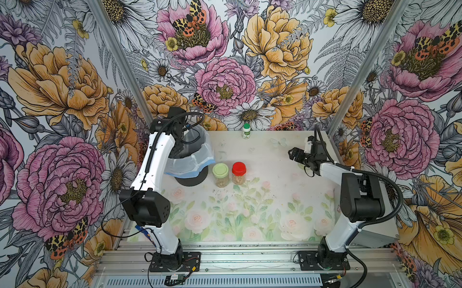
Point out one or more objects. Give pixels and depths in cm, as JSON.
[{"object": "red-lid peanut jar", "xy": [239, 168], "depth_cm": 92.8}, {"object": "small green-cap white bottle", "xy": [246, 127], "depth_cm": 113.3}, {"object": "aluminium front rail frame", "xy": [221, 267], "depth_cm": 74.5}]
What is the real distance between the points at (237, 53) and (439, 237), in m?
1.048
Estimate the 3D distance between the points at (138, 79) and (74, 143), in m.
0.500
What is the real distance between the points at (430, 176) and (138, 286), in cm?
114.1
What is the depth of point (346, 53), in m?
0.890
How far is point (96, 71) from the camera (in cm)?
73.8
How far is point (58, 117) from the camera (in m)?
0.580
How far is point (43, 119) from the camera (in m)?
0.539
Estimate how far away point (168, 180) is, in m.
0.996
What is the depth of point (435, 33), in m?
0.617
